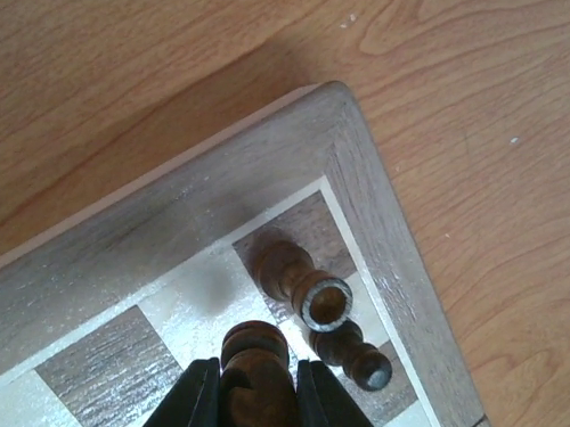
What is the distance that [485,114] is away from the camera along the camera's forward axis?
18.2 cm

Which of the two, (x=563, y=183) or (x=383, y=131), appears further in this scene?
(x=563, y=183)

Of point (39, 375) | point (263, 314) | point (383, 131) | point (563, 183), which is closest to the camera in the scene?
point (39, 375)

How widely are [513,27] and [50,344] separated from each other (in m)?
0.196

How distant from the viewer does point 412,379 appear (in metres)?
0.158

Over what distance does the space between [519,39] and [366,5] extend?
0.229ft

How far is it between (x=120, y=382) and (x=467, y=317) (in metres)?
0.149

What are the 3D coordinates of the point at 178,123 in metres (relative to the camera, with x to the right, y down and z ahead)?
(-0.033, -0.028, 0.137)

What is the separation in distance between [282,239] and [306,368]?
0.050m

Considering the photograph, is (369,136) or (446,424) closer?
(369,136)

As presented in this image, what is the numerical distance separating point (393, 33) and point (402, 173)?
0.164ft

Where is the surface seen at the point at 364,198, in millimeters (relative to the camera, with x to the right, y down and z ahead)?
(24, -4, 138)

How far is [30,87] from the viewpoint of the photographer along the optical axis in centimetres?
12.0

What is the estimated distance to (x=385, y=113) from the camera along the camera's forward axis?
16.4 centimetres

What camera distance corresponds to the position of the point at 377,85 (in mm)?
161

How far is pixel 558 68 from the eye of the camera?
19.2cm

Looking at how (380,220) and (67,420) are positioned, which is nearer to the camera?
(67,420)

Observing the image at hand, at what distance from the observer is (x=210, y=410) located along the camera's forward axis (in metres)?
0.080

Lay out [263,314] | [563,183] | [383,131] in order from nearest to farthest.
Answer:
[263,314], [383,131], [563,183]

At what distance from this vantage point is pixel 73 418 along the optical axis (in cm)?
11.5

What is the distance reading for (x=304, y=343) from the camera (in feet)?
0.455

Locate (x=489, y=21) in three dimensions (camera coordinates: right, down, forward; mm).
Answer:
(77, -73, 175)

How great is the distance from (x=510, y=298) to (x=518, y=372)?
41 millimetres
